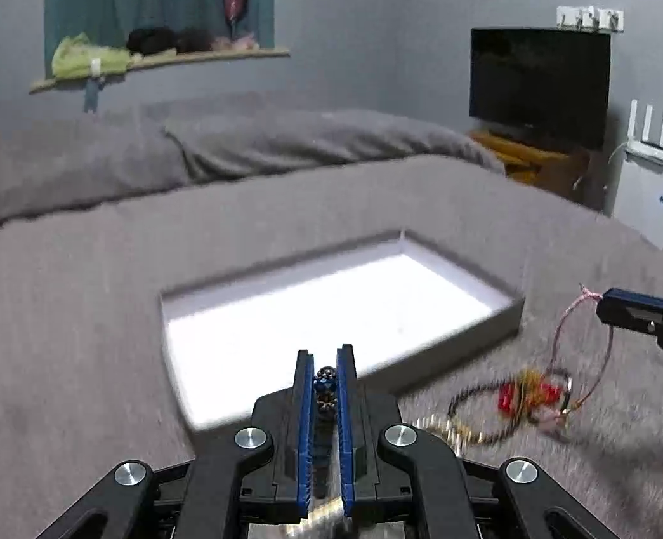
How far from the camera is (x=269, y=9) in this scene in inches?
79.97

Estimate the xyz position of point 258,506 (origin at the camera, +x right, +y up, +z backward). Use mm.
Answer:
(-13, -44, -62)

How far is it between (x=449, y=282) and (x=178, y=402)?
294 millimetres

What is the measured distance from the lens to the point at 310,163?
2.806ft

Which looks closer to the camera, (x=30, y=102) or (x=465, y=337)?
(x=465, y=337)

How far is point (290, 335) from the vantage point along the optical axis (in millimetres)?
347

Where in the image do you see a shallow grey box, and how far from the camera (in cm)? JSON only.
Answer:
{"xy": [492, 332], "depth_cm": 30.9}

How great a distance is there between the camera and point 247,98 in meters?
1.332

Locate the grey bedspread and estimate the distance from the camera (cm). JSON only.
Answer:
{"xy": [10, 354], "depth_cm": 30.4}

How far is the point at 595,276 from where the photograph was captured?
40.9 centimetres

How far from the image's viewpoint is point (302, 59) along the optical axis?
226.5cm

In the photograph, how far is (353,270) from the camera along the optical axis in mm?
442

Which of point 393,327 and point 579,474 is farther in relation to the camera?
point 393,327

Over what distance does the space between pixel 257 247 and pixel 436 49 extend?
2.100 metres

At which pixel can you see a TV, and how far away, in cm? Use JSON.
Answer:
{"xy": [540, 84], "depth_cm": 125.9}

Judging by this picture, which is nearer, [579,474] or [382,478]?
[382,478]

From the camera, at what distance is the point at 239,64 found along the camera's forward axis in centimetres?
211.8

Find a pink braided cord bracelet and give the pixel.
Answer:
(581, 348)

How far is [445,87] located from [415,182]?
163.8 cm

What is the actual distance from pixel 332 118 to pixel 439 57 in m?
1.551

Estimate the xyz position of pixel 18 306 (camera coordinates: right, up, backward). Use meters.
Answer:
(-0.402, -0.050, -0.381)
